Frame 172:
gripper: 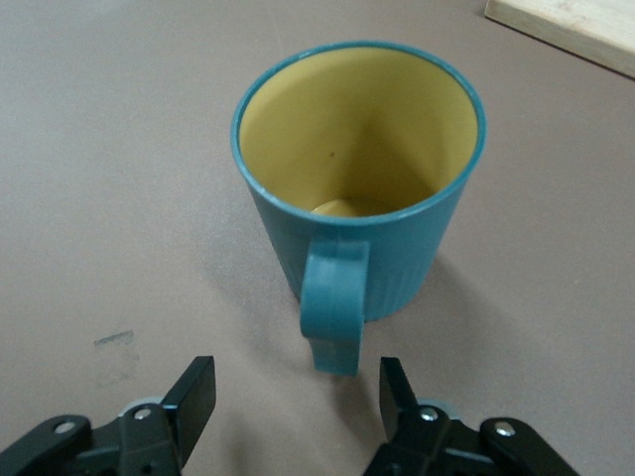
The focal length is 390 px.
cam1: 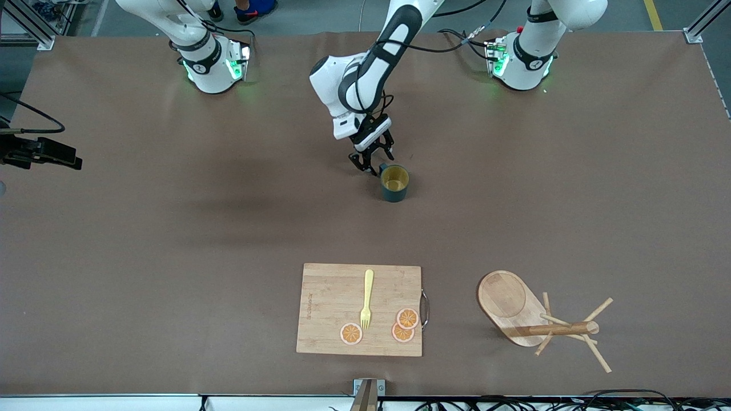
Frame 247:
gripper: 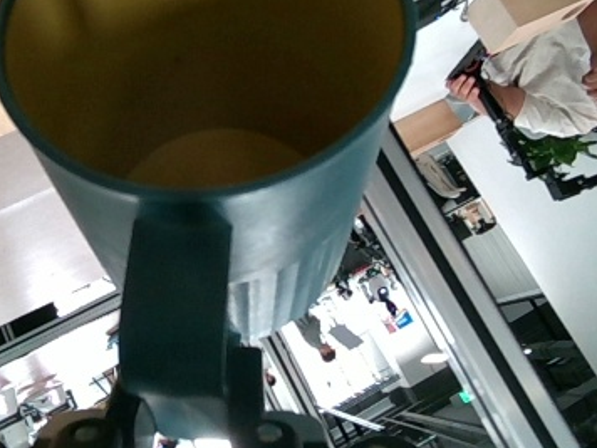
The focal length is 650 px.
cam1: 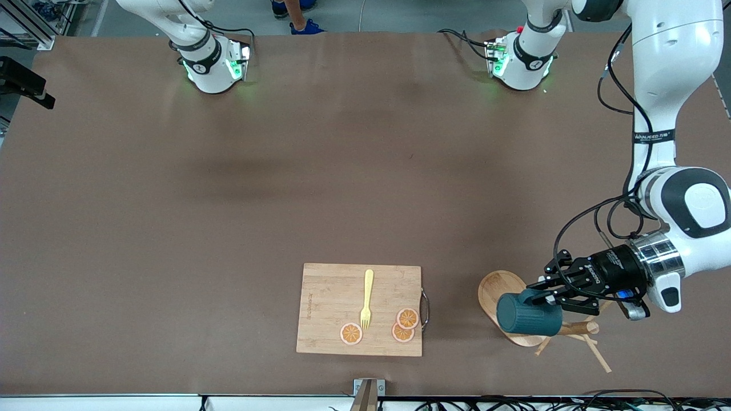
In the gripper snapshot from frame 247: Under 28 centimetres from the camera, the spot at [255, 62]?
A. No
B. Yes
B. Yes
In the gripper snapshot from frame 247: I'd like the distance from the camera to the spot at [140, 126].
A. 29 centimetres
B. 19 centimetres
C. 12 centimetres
B. 19 centimetres
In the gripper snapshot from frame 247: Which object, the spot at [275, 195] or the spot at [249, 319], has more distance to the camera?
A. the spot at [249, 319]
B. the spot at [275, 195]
A. the spot at [249, 319]
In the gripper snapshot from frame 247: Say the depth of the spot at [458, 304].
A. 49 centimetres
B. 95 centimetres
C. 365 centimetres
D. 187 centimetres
A. 49 centimetres
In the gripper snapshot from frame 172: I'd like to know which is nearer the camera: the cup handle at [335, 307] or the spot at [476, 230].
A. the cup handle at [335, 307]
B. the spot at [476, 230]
A. the cup handle at [335, 307]
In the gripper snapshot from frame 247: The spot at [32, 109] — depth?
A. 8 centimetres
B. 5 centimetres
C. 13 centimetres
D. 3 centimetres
C. 13 centimetres
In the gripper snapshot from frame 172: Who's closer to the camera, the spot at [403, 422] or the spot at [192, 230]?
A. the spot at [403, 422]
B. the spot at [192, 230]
A. the spot at [403, 422]
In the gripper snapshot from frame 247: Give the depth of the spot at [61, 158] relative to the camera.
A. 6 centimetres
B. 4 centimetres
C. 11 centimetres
C. 11 centimetres
